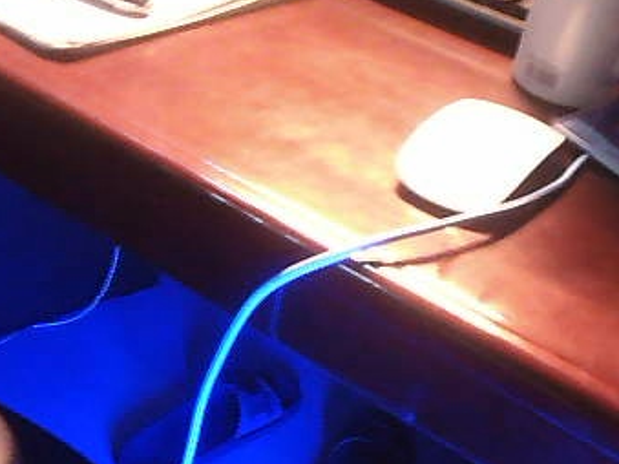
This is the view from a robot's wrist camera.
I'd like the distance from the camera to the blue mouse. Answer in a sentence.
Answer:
I can't see the blue mouse here.
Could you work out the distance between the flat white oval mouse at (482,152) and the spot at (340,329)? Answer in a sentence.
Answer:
The flat white oval mouse at (482,152) and the spot at (340,329) are 12.1 centimetres apart.
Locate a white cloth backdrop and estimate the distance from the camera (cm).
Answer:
This photo doesn't show any white cloth backdrop.
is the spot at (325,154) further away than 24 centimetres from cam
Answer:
yes
